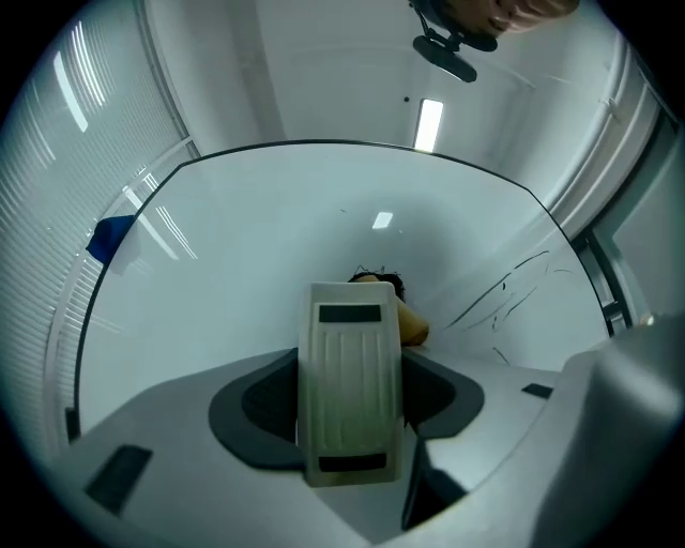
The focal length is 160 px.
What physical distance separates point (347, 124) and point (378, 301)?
1.840 m

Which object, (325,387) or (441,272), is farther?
(441,272)

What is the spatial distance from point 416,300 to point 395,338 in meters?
0.069

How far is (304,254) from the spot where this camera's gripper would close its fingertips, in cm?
9.4

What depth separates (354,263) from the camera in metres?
0.150

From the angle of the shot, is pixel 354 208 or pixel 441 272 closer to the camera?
pixel 441 272

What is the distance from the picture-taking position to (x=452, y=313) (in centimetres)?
13.1

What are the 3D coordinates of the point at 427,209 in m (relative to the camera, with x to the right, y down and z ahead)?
(0.117, -0.088, 0.202)

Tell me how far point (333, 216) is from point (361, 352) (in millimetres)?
147

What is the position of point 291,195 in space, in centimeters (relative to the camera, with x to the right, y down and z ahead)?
(-6.7, -9.8, 19.0)

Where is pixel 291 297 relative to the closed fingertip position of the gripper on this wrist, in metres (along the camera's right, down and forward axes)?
(-0.052, -0.032, 0.021)

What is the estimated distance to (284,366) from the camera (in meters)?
0.065

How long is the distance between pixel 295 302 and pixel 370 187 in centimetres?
18.4

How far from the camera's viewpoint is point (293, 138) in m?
1.300

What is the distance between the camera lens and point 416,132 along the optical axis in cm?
109.3

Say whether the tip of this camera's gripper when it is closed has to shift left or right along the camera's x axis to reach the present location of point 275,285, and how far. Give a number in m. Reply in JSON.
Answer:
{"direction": "left", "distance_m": 0.068}

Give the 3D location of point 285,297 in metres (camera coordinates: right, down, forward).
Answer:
(-0.049, 0.021, 0.130)

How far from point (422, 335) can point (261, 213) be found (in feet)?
0.671

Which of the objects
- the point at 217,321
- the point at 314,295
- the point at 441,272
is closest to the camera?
the point at 314,295

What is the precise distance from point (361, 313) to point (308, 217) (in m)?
0.132

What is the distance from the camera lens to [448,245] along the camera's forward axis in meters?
0.172

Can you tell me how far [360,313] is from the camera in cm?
8.6

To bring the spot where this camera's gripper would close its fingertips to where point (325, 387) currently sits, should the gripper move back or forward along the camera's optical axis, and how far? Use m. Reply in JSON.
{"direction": "back", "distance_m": 0.043}

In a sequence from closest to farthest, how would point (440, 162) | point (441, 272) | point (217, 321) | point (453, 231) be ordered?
point (217, 321) < point (441, 272) < point (453, 231) < point (440, 162)

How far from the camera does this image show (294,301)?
5.07 inches

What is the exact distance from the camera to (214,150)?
2.461 feet

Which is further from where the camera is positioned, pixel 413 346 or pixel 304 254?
pixel 304 254
